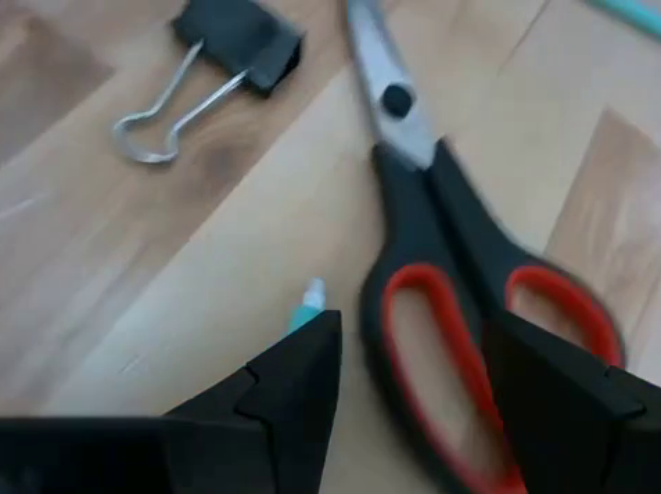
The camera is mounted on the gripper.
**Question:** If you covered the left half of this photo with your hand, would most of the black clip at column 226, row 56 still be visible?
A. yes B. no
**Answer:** B

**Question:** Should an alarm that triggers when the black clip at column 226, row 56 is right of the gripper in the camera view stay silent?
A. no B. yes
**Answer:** B

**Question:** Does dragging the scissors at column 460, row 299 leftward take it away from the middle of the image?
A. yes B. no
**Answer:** B

